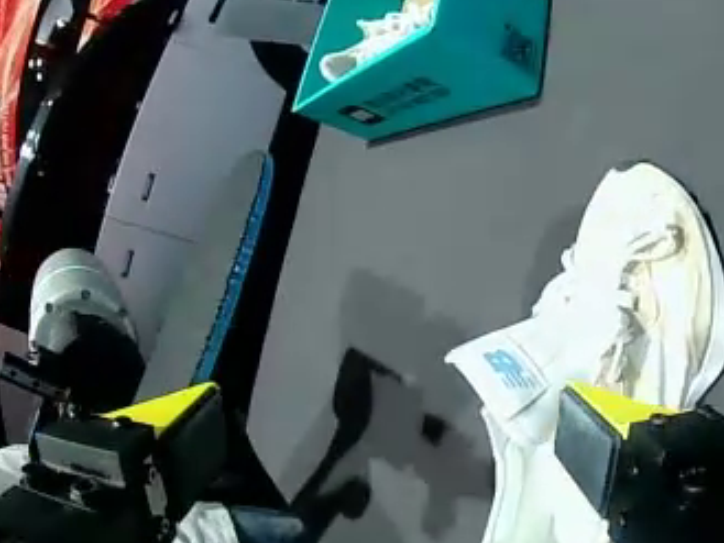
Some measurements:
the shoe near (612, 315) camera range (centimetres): 21.5
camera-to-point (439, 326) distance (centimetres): 48.9
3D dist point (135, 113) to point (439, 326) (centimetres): 240.2
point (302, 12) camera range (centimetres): 72.9
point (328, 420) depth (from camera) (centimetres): 65.8
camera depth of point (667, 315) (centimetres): 22.1
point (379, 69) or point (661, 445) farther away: point (379, 69)
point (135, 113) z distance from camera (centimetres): 226.0
